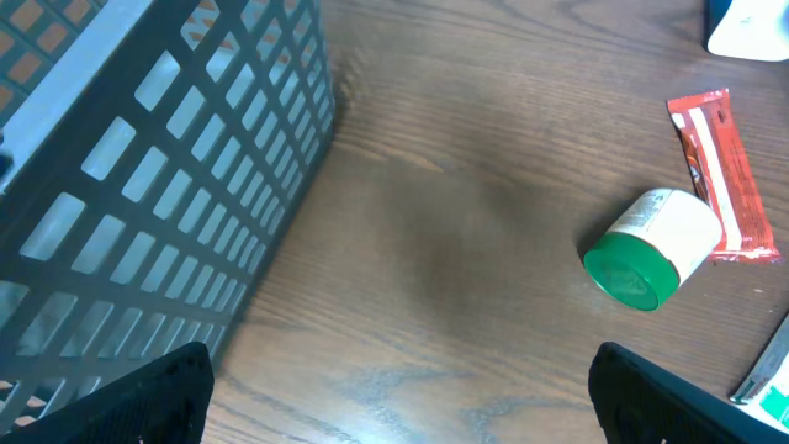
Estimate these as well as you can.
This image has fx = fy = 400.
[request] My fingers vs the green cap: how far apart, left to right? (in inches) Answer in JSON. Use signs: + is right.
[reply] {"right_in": 6.8}
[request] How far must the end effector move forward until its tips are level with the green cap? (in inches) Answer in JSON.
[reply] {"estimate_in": 7.3}
